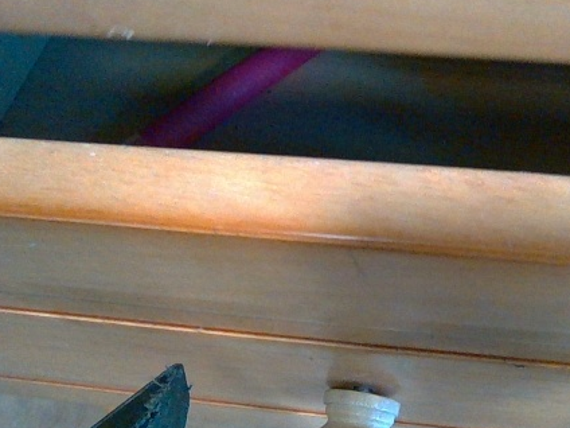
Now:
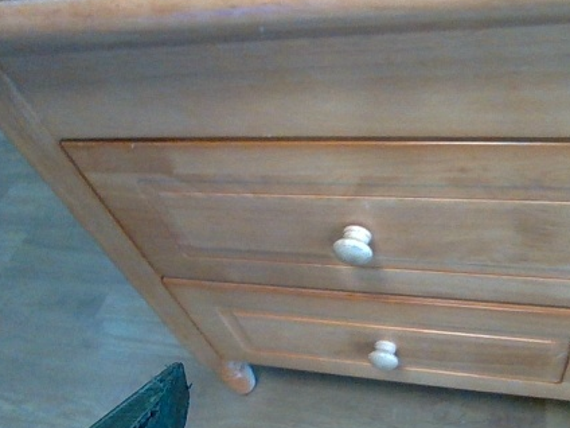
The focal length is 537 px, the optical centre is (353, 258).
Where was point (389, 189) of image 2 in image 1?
hidden
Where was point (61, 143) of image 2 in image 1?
out of view
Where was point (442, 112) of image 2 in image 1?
out of view
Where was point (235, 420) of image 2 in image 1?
out of view
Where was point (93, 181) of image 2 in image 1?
out of view
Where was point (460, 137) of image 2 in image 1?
out of view
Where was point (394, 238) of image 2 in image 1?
hidden
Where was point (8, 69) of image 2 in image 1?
out of view
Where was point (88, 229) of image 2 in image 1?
out of view
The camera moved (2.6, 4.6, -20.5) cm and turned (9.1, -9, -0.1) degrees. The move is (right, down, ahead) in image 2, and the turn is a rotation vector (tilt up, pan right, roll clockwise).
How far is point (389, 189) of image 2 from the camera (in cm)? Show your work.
Match in image 1: hidden, so can't triangulate
Estimated depth ≈ 30.7 cm
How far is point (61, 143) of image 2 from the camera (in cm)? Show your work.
Match in image 1: out of view, so can't triangulate
Estimated depth ≈ 33.9 cm
